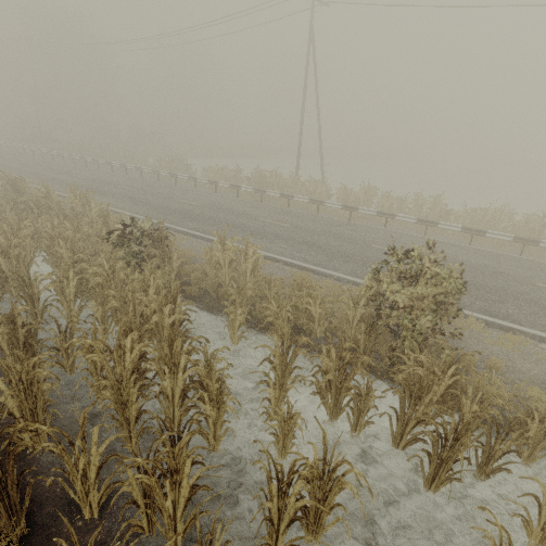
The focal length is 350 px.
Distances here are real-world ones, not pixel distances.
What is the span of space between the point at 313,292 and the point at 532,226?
15814 mm

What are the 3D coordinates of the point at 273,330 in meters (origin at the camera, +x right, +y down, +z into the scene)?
(0.01, 1.48, 8.75)

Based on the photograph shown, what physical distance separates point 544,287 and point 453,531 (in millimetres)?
9857

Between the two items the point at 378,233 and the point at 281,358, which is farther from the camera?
the point at 378,233

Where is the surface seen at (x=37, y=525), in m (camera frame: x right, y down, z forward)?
(-3.03, 3.27, 4.33)

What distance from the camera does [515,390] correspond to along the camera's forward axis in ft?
22.7

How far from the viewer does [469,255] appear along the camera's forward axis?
14.1 meters

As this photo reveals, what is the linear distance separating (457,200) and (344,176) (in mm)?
13850

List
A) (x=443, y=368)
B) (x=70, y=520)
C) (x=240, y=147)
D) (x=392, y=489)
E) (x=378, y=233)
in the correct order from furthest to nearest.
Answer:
(x=240, y=147) → (x=378, y=233) → (x=443, y=368) → (x=392, y=489) → (x=70, y=520)

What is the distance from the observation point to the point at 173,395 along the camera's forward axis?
221 inches

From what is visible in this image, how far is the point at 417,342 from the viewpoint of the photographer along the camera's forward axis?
6912mm

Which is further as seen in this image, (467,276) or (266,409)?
(467,276)

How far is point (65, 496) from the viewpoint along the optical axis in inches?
186

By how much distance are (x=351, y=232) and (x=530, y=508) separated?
12.4 metres

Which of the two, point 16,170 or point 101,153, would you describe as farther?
point 101,153

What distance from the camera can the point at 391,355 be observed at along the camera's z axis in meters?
6.87

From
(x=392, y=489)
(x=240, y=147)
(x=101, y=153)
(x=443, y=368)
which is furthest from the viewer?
(x=240, y=147)

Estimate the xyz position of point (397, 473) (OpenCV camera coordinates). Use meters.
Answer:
(2.04, 3.27, 5.44)

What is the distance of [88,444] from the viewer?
5548mm
